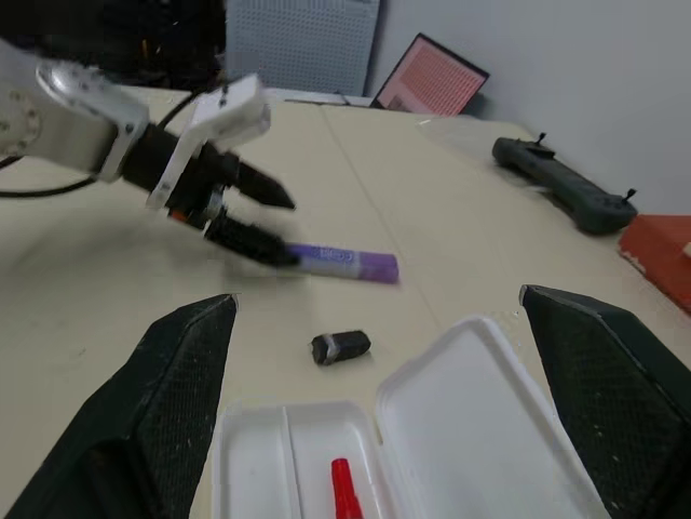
please estimate depth for the spot at (285, 315)
12.6 inches
please estimate depth for the spot at (185, 497)
2.8 inches
please estimate depth for the spot at (344, 438)
9.7 inches
please estimate depth for the spot at (668, 416)
2.3 inches
please estimate depth for the spot at (636, 408)
2.6 inches
please estimate depth for the spot at (401, 283)
14.8 inches
i need the depth for the spot at (219, 284)
13.0 inches
